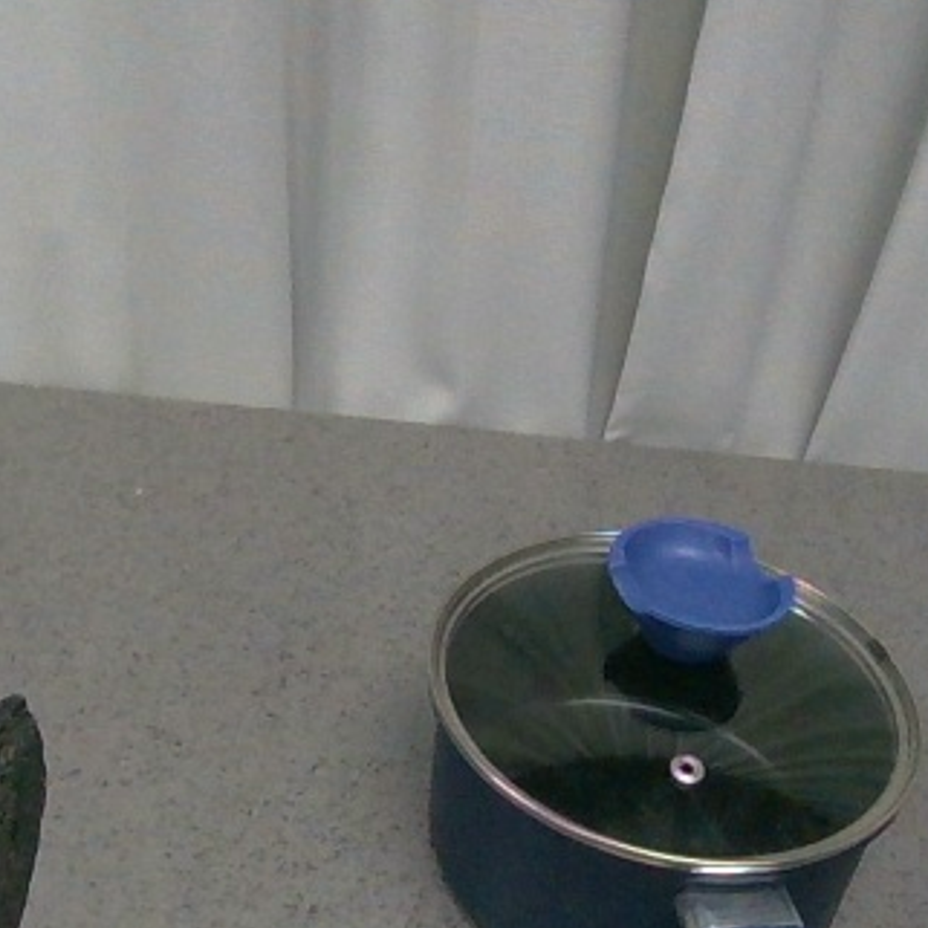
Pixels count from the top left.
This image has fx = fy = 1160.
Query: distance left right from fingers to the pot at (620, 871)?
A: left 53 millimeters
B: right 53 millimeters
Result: B
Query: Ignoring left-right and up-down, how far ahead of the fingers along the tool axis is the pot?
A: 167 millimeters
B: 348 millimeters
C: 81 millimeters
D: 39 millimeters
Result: A
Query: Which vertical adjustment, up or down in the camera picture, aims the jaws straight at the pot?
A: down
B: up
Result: A
